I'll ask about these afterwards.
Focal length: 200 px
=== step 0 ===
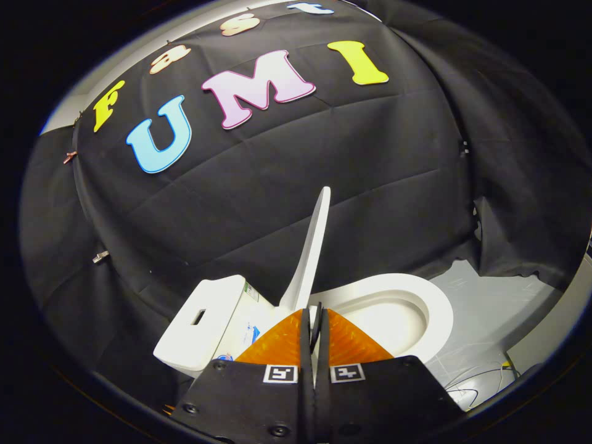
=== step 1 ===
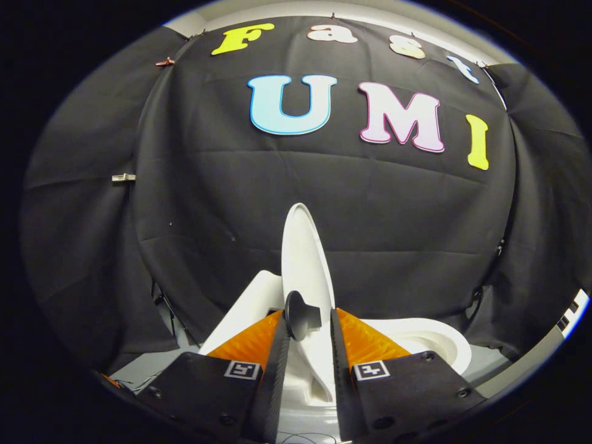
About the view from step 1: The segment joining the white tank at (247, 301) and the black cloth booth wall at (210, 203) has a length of 477 mm.
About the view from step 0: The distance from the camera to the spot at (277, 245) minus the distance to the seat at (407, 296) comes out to 351 mm.
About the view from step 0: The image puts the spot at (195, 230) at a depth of 741 mm.
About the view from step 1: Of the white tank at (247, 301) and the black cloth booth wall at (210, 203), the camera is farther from the black cloth booth wall.
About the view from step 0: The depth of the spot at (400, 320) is 443 mm.
